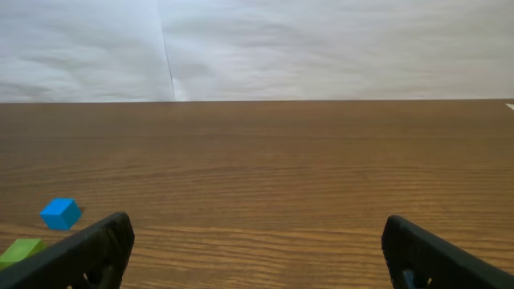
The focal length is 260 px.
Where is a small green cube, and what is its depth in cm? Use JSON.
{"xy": [26, 247], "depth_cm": 26.5}
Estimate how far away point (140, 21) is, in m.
0.55
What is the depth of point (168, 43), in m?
0.57
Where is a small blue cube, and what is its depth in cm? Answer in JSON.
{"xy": [61, 213], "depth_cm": 30.9}
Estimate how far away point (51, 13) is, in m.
0.55
